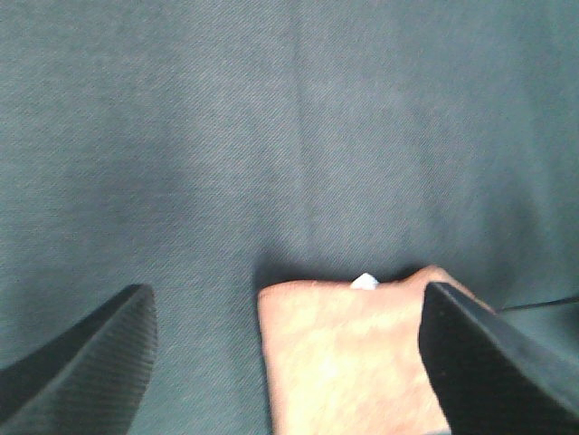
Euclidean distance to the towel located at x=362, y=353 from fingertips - 20.7 cm
